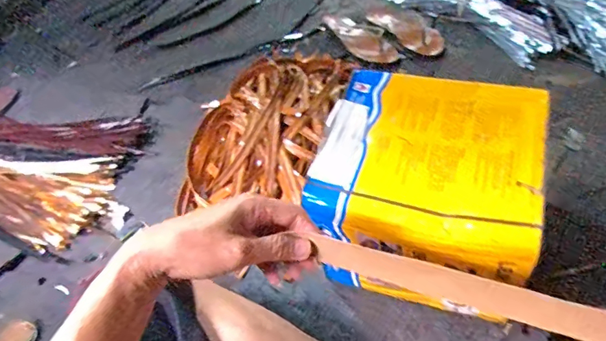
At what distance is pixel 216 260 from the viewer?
0.348 meters

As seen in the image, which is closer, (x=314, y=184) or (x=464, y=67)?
(x=314, y=184)

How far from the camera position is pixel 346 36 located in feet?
3.494

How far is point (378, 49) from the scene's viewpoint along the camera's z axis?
3.371 feet

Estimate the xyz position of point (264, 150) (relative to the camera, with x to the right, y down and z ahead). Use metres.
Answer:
(-0.059, -0.032, 0.705)

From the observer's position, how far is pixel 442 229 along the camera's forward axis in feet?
1.453

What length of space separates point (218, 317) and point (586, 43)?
2.933 feet

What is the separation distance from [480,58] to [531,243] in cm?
66.2

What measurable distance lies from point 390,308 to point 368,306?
0.105ft

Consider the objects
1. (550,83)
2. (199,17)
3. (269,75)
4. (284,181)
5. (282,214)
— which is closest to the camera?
(282,214)

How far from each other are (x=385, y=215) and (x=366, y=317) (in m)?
0.236

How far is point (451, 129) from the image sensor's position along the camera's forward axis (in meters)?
0.524

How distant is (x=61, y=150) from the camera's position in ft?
3.229

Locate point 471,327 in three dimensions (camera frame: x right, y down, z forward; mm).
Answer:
(228, 211, 581)

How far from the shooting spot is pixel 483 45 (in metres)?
0.979

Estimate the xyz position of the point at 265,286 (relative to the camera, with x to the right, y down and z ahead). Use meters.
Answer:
(-0.057, 0.179, 0.694)

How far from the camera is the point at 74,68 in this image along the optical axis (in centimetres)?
125.2

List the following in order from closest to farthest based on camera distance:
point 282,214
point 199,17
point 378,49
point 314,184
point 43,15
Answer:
point 282,214
point 314,184
point 378,49
point 199,17
point 43,15

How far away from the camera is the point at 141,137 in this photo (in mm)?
947

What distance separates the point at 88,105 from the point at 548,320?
4.181 ft

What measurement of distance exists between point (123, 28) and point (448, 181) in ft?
3.648

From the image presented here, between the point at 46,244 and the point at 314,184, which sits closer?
the point at 314,184

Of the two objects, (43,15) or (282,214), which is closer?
(282,214)
